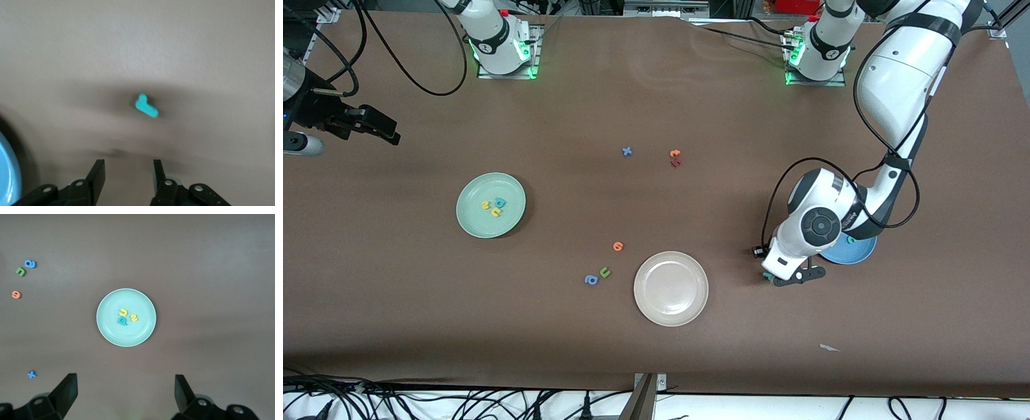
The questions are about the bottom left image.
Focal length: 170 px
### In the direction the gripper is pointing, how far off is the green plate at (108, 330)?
413 mm

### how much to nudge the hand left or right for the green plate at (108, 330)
left: 91 mm

